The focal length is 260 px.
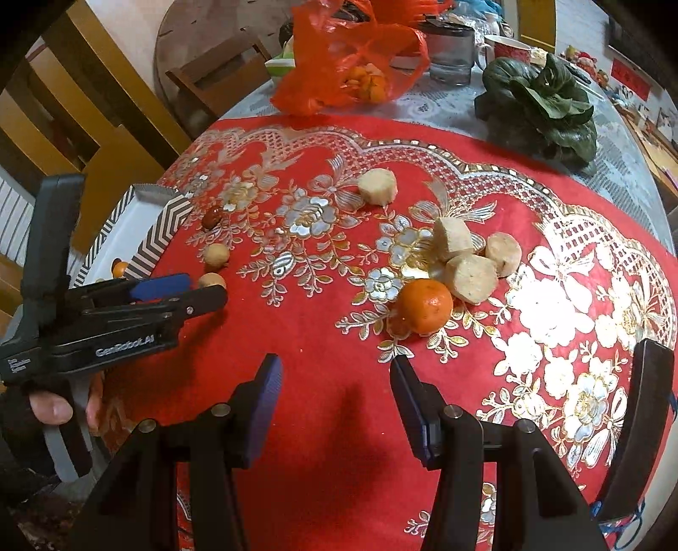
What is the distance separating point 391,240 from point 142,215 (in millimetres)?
412

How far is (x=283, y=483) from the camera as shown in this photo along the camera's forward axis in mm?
145

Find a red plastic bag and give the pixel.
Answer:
(352, 64)

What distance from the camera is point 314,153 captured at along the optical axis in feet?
0.88

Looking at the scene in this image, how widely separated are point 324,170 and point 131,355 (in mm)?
238

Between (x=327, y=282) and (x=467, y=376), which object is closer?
(x=467, y=376)

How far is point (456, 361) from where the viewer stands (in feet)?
0.49

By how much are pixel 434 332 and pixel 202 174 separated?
37.5cm

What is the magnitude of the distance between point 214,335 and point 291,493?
0.471 feet

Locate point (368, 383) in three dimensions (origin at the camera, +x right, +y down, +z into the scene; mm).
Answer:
(22, 59, 161)

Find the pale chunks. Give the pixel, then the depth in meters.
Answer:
[470, 278], 0.146 meters

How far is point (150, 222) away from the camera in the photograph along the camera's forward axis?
0.32m

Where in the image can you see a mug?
(507, 49)

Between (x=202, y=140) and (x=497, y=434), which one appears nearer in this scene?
(x=497, y=434)

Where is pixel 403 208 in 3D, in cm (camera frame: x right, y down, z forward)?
(5.8, -7.0, 20.6)

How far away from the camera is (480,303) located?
0.16 metres

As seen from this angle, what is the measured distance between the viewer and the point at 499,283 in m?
0.16

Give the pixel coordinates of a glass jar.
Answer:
[450,53]

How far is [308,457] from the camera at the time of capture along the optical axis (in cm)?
15.0

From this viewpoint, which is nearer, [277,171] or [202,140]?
[277,171]

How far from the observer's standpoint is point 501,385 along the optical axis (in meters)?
0.14
